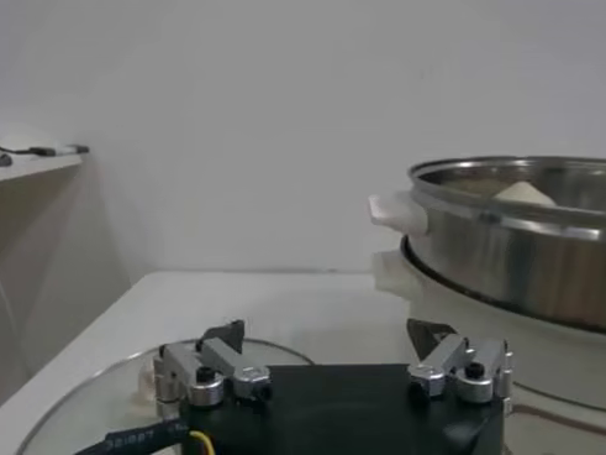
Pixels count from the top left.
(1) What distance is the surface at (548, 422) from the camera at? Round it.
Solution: 27 cm
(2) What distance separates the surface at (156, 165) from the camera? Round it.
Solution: 68 cm
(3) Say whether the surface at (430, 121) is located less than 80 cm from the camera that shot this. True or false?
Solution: true
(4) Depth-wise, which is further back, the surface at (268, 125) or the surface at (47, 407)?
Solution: the surface at (268, 125)
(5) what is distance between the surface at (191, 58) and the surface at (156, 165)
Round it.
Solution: 18 cm
